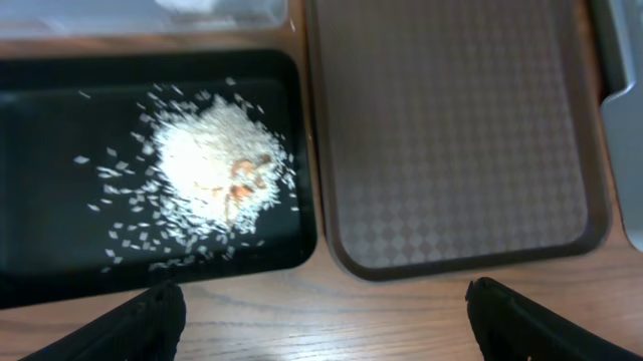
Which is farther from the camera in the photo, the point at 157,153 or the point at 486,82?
the point at 486,82

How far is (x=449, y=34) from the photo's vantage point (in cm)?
34.7

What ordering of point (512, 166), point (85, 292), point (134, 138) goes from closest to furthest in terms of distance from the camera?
point (85, 292) < point (134, 138) < point (512, 166)

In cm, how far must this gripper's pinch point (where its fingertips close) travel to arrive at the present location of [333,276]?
21.5

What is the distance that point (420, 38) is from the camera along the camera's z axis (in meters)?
0.341

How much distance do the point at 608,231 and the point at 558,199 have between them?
0.056 metres

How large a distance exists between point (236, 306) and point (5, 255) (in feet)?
0.627

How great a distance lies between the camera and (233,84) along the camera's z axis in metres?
0.308

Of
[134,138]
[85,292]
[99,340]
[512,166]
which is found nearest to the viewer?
[99,340]

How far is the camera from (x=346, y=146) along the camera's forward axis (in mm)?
316

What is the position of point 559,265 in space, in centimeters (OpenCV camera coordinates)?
(24.4, 8.7, 33.5)

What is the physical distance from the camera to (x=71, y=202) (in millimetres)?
276

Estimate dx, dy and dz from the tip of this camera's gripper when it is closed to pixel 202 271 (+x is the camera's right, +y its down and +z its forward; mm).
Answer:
(-102, 43, 182)

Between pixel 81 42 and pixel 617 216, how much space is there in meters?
0.566

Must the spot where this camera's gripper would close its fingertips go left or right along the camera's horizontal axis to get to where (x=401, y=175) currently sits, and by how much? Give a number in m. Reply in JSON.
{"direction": "right", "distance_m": 0.077}

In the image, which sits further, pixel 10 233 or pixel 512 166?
pixel 512 166

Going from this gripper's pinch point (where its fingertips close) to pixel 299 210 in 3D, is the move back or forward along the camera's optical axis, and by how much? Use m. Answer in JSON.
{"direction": "forward", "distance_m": 0.207}

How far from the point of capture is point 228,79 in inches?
12.03

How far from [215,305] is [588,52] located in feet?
1.567

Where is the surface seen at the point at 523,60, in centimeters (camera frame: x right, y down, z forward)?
(22.1, -13.3, 35.7)

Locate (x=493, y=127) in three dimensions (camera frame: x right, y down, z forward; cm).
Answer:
(17.9, -5.6, 34.2)

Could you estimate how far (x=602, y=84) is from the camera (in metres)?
0.368

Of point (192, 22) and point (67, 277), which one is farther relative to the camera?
point (192, 22)

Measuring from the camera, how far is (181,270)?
27.9cm

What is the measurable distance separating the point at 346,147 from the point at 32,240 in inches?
11.01

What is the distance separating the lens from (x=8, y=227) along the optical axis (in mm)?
267

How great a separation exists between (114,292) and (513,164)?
0.387 metres
